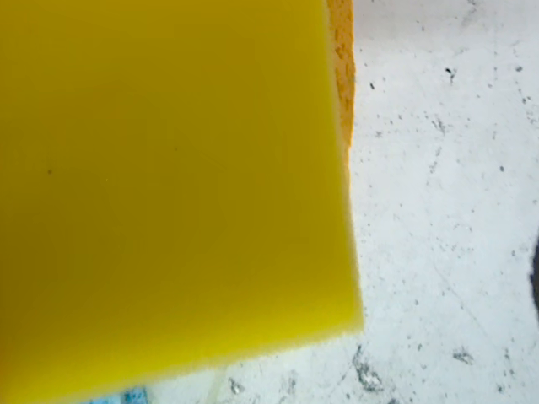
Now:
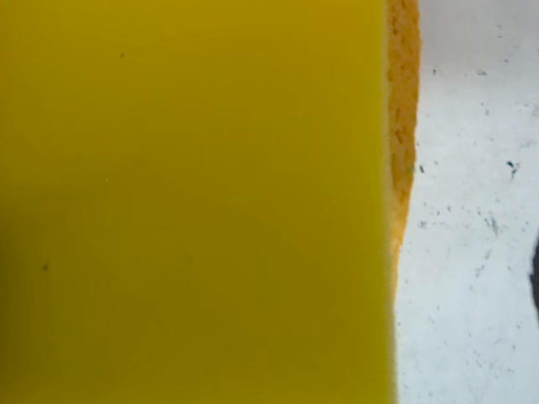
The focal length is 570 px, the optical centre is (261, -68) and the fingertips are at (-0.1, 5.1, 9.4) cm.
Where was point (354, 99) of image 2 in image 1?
[291, 2]
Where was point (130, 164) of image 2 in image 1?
[113, 76]
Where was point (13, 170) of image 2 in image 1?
[13, 93]
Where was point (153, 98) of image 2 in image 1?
[126, 20]
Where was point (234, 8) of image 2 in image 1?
out of view
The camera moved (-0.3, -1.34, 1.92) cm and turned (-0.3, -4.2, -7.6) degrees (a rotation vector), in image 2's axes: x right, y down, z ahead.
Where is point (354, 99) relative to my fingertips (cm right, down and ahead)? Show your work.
In image 1: (291, 2)
Lens distortion: small
With the camera's turn undone = (291, 2) rotated by (0.3, 4.2, 7.6) degrees = (324, 6)
Disparity in y = 6 - 99 = -93 px
Pixels from centre = 6 - (-68) = 74 px
Depth = (focal length * move down - pixels from centre * move ahead) / disparity = (570 * (-1.34) - 74 * 1.92) / (-93) = (-763.8 - 142.08) / (-93) = -905.88 / (-93) = 9.7 cm
Right of the camera ≈ 1.6 cm
Down from the camera ≈ 2.7 cm
From the fingertips = (right, down, depth) - fingertips = (1.6, 2.7, 9.7) - (-0.1, 5.1, 9.4) = (1.7, -2.4, 0.3) cm
Between the fingers? no
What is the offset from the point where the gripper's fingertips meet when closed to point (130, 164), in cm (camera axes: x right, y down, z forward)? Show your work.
In image 1: (113, 76)
Lens distortion: small
With the camera's turn undone = (113, 76) rotated by (0.3, 4.2, 7.6) degrees = (140, 53)
Disparity in y = 53 - 164 = -111 px
Pixels from centre = 53 - (-68) = 121 px
Depth = (focal length * move down - pixels from centre * move ahead) / disparity = (570 * (-1.34) - 121 * 1.92) / (-111) = (-763.8 - 232.32) / (-111) = -996.12 / (-111) = 9.0 cm
Right of the camera ≈ -2.1 cm
Down from the camera ≈ 3.4 cm
From the fingertips = (right, down, depth) - fingertips = (-2.1, 3.4, 9.0) - (-0.1, 5.1, 9.4) = (-2.0, -1.7, -0.4) cm
Between the fingers? maybe
